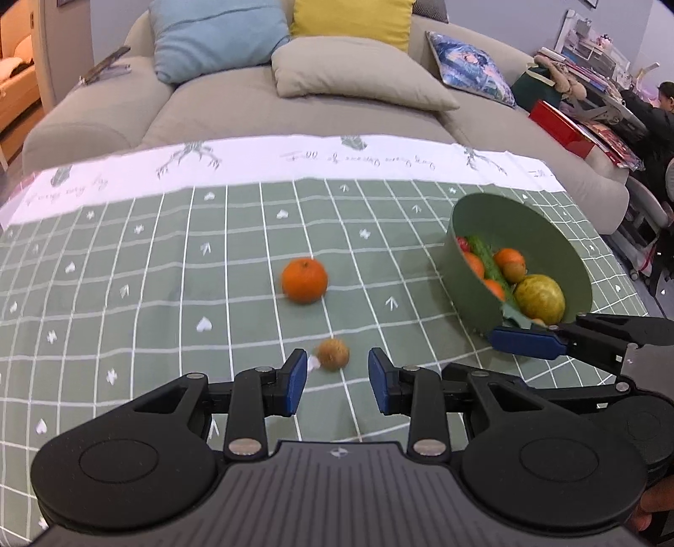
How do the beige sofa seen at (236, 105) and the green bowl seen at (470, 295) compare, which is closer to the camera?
green bowl
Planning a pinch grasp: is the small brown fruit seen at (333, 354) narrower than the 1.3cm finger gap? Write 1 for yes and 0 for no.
0
